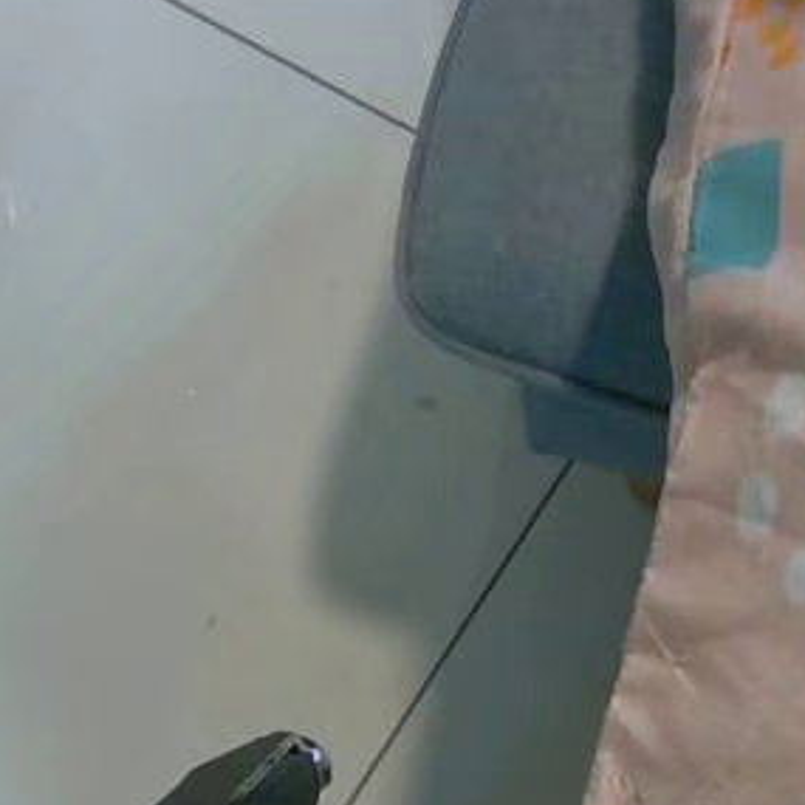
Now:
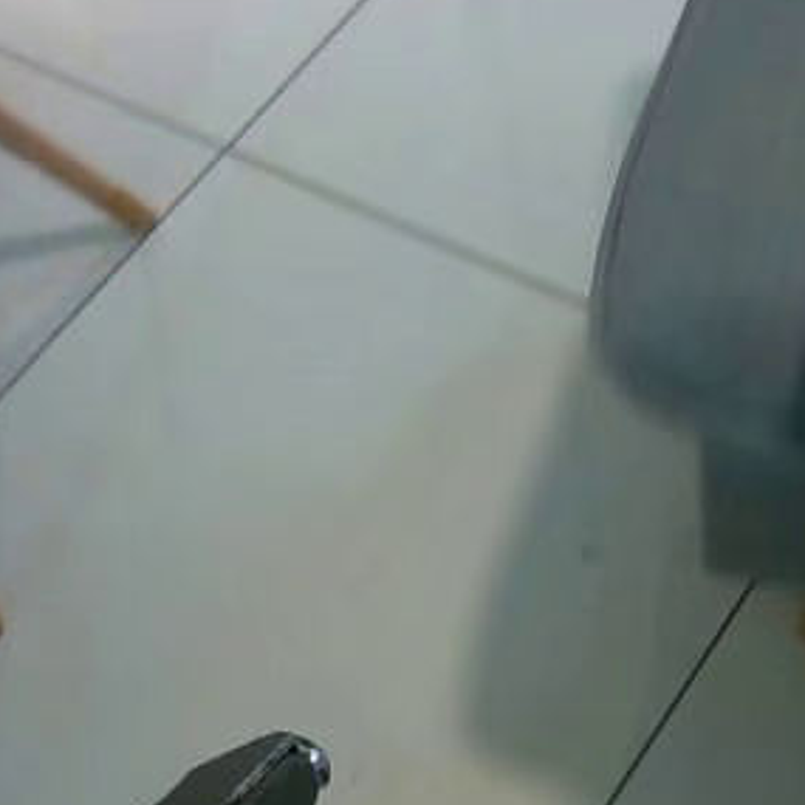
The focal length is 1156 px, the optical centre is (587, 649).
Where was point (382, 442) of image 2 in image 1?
[223, 278]
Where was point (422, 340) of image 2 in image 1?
[259, 167]
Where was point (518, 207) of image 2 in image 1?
[356, 20]
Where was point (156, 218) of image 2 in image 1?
out of view
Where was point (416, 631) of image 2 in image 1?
[265, 477]
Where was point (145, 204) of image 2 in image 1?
out of view
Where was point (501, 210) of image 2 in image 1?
[338, 22]
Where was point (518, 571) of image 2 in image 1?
[363, 418]
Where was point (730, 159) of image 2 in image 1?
[524, 109]
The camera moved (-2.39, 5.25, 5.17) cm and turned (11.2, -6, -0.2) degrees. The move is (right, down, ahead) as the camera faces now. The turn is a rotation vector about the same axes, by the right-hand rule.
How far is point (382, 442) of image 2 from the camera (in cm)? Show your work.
Same point in image 1: (223, 278)
Lens distortion: small
Corrected for the turn = (223, 278) rotated by (-11.2, 6, 0.2) degrees = (365, 521)
Parallax in y = 521 - 442 = 79 px
Pixels from centre = 521 - 649 = -128 px
Depth = (focal length * move down - pixels from centre * move ahead) / parallax = (1156 * 5.25 - (-128) * 5.17) / 79 = (6069 - (-661.76)) / 79 = 6730.76 / 79 = 85.2 cm
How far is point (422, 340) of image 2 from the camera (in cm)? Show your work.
Same point in image 1: (259, 167)
Lens distortion: small
Corrected for the turn = (259, 167) rotated by (-11.2, 6, 0.2) degrees = (403, 422)
Parallax in y = 422 - 340 = 82 px
Pixels from centre = 422 - 649 = -227 px
Depth = (focal length * move down - pixels from centre * move ahead) / parallax = (1156 * 5.25 - (-227) * 5.17) / 82 = (6069 - (-1173.59)) / 82 = 7242.59 / 82 = 88.3 cm
